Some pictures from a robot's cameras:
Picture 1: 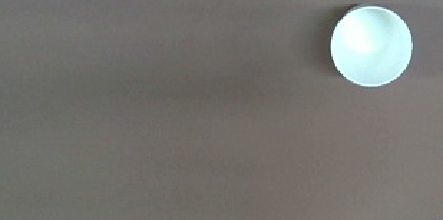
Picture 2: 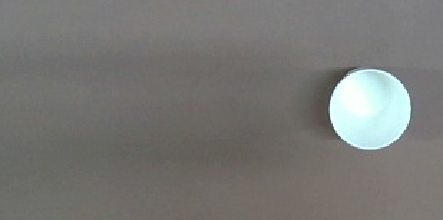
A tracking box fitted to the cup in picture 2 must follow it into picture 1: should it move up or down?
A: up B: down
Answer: A
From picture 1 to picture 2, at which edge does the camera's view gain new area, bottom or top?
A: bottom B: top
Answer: B
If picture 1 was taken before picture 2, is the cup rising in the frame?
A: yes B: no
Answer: B
